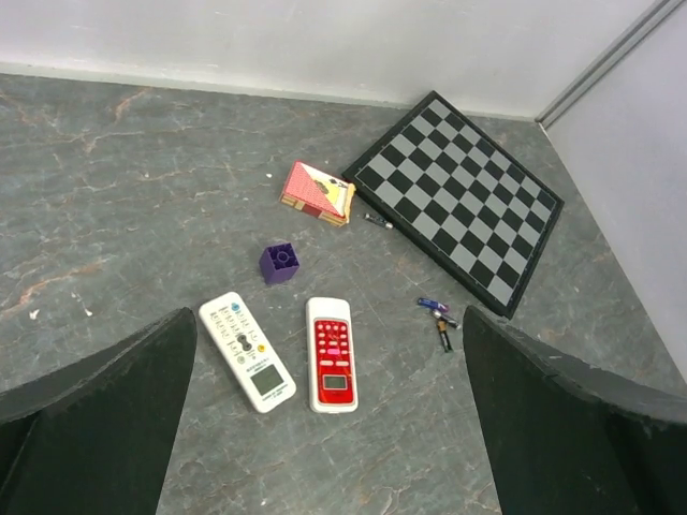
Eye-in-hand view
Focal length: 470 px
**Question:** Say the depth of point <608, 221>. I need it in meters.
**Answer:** about 0.895 m

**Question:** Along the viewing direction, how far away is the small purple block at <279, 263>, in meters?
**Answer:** about 0.532 m

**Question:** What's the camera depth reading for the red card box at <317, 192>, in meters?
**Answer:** about 0.627 m

